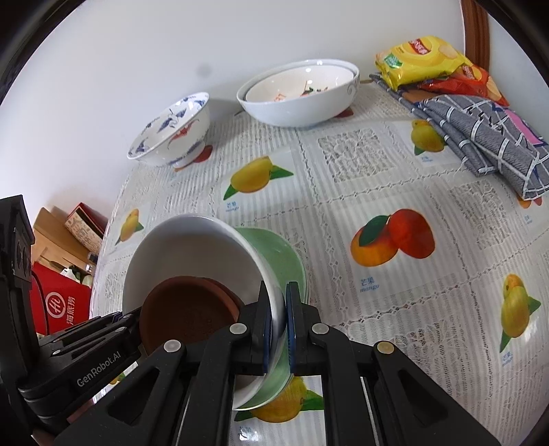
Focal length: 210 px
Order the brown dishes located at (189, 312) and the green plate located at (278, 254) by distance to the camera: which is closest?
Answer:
the brown dishes
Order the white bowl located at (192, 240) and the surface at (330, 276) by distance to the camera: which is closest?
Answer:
the white bowl located at (192, 240)
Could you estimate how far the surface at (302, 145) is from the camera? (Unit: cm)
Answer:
Looks like 26.0cm.
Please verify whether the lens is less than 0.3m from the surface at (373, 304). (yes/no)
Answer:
Yes
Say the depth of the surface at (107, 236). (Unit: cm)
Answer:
33.2cm, roughly.
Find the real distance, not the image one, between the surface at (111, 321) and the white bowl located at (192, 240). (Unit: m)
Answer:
I get 0.099m.
